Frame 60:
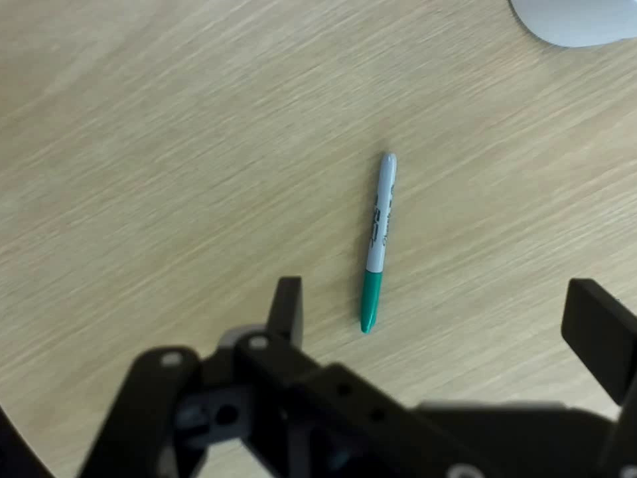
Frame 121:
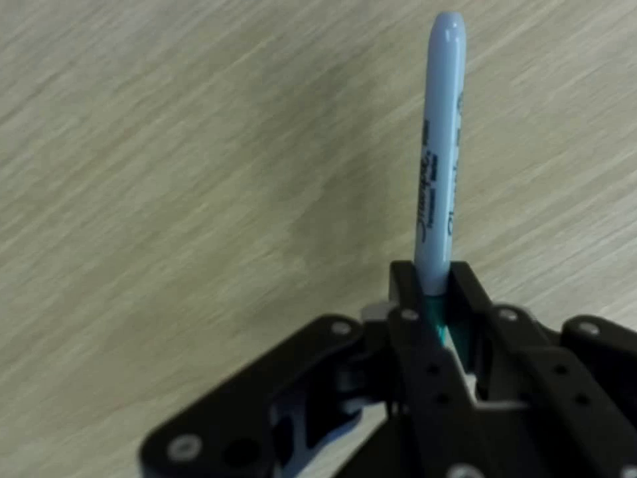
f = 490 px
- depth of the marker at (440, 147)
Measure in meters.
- 0.138 meters
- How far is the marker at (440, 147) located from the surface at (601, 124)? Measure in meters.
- 0.075 meters
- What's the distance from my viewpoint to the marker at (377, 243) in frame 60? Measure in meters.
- 0.332 meters
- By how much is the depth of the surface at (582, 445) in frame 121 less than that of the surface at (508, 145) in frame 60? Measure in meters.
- 0.262 meters
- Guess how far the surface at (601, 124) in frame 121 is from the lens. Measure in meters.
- 0.170 meters
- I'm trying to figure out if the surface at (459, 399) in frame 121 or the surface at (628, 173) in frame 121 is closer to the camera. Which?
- The surface at (459, 399) in frame 121
